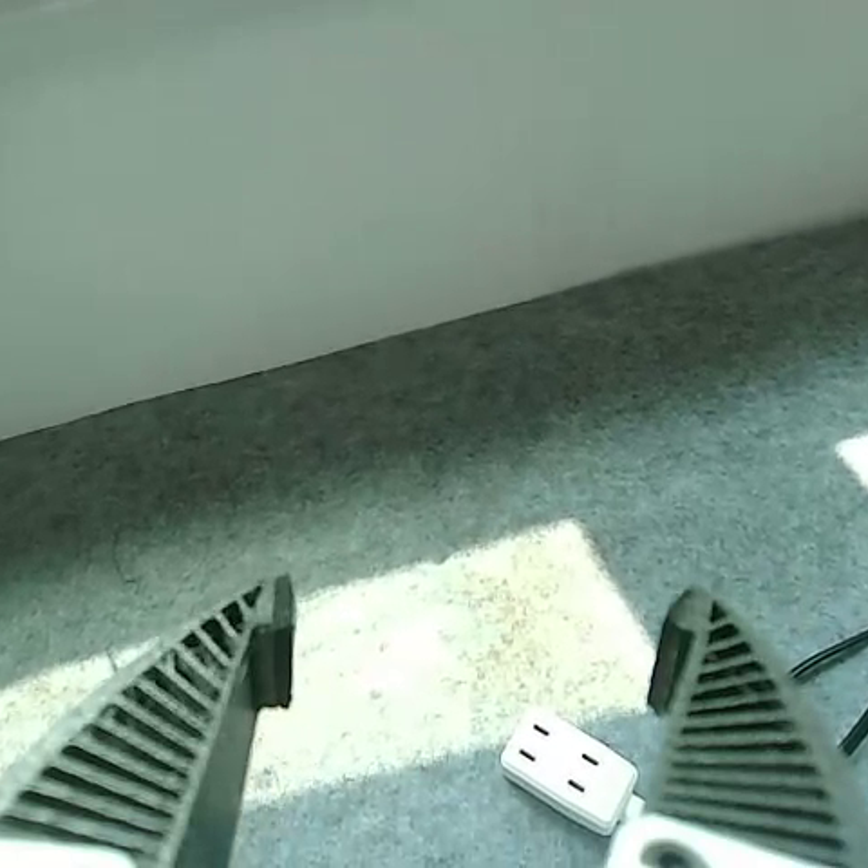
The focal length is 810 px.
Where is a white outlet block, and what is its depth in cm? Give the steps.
Location: (568, 769)
Endpoints: (549, 803), (591, 738)
Size in pixels = √((591 − 549)² + (803 − 738)²) = 77 px
True size ≈ 3.0 cm
Distance from the camera = focal length × true size ÷ size in pixels = 810 × 3.0 ÷ 77 = 31.6 cm
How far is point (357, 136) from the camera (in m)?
0.36
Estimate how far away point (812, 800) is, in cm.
8.2
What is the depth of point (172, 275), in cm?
40.3
